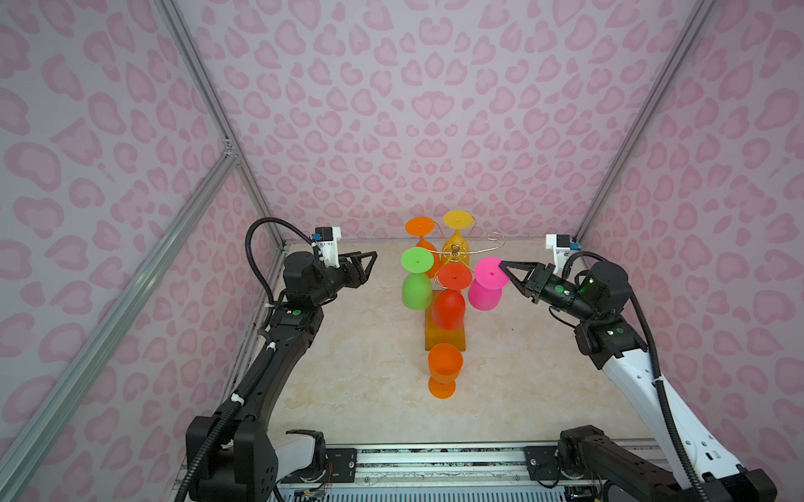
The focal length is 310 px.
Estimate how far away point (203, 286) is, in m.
0.854
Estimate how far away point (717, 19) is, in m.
0.697
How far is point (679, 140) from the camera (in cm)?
80.8
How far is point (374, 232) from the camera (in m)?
1.239
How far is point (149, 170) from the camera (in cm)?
66.9
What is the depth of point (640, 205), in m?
0.947
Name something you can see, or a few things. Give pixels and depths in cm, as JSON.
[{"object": "aluminium base rail front", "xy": [503, 465], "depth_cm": 76.4}, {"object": "aluminium diagonal frame bar", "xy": [82, 364], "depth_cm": 50.6}]
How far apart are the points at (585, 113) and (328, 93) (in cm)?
72.8
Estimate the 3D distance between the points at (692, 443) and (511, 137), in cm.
83.1
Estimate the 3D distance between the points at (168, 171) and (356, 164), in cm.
49.5
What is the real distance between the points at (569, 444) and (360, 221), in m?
0.934
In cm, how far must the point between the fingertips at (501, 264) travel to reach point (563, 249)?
12.4
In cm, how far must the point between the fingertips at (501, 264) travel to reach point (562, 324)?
16.8
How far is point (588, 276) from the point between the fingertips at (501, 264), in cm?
17.8
